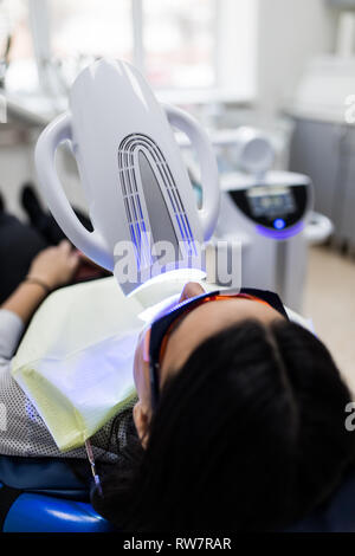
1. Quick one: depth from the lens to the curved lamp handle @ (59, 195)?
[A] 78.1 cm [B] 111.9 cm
[A] 78.1 cm
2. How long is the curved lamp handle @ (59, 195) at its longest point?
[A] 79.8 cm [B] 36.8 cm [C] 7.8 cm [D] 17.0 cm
[D] 17.0 cm
